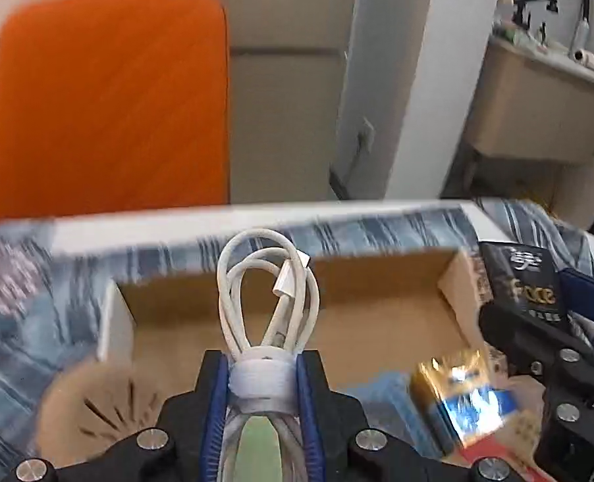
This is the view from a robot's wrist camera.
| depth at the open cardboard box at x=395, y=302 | 11.3 inches |
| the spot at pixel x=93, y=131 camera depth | 17.9 inches |
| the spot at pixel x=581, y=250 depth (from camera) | 13.6 inches |
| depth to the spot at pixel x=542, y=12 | 53.7 inches |
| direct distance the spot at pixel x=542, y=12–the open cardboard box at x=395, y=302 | 73.0 inches |
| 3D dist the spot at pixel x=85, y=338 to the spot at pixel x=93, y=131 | 12.9 inches |
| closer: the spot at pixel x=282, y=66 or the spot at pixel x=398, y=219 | the spot at pixel x=398, y=219 |
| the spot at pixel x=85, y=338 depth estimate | 9.0 inches |
